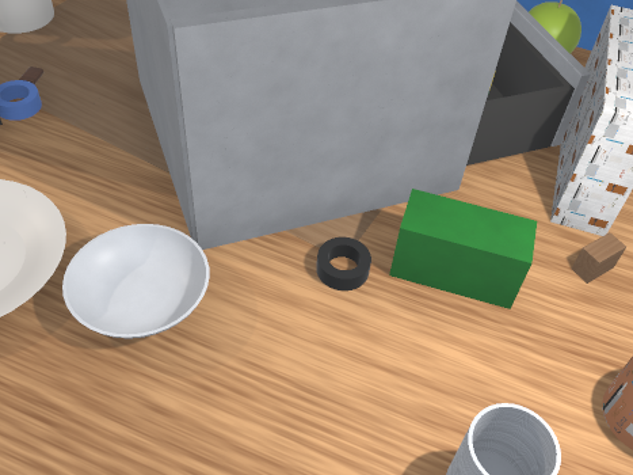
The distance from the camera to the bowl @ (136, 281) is 65 cm.
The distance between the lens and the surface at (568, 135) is 78 cm.
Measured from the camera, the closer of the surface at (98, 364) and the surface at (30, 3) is the surface at (98, 364).
